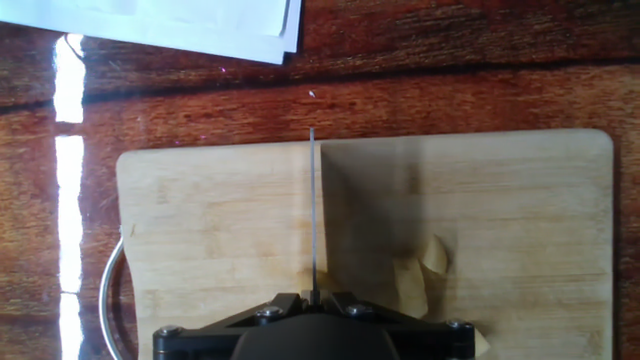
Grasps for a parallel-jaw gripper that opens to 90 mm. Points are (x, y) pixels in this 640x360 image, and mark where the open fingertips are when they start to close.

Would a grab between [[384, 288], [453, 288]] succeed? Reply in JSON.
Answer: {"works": true}

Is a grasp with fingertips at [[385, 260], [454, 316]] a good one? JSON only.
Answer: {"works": false, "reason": "slips"}

